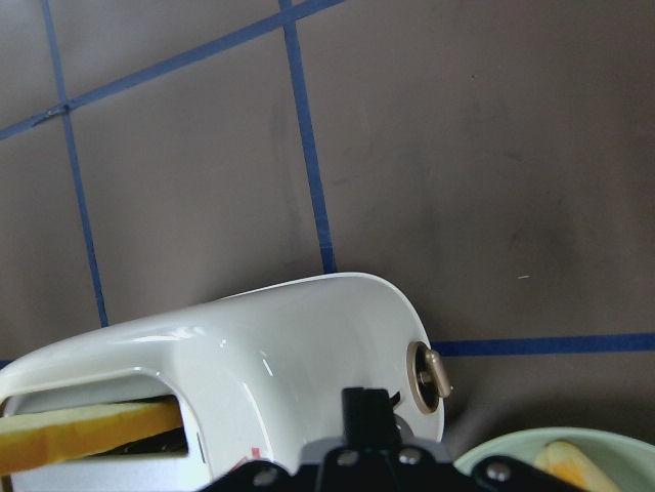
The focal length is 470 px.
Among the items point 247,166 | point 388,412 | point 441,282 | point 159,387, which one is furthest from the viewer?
point 247,166

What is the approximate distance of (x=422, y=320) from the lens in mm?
312

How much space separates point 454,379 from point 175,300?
238 mm

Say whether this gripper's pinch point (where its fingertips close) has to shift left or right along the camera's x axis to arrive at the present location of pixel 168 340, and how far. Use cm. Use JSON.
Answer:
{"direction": "left", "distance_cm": 7.7}

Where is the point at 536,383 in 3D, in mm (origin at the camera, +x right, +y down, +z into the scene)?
(123, 85, 285)

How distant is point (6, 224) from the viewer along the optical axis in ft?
1.622

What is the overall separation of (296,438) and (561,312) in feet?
0.602

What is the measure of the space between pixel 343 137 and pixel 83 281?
299 mm

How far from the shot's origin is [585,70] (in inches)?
10.14

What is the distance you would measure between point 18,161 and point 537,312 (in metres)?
0.495

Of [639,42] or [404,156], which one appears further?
[404,156]

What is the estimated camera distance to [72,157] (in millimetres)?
439

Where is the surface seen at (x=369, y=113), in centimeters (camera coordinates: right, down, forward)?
(2.4, -8.5, 31.2)

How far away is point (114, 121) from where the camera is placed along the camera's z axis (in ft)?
1.351

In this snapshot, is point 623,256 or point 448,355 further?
point 448,355

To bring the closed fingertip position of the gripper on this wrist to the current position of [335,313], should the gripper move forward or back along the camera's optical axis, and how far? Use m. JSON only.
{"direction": "forward", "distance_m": 0.066}

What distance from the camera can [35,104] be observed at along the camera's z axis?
45.4 centimetres

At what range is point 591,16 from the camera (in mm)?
254

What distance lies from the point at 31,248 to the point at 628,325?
0.522m

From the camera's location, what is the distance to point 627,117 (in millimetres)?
252

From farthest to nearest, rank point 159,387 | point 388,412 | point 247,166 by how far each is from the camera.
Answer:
point 247,166, point 159,387, point 388,412

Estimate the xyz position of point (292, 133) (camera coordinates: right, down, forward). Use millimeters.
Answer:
(-30, -78, 339)

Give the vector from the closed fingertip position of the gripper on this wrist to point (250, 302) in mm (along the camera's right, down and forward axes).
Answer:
(-48, -33, 51)

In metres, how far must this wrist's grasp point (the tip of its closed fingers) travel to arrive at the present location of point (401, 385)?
0.084

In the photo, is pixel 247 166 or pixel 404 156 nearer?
pixel 404 156

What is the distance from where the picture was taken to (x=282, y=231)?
0.351 metres

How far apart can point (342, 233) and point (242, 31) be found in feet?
0.547
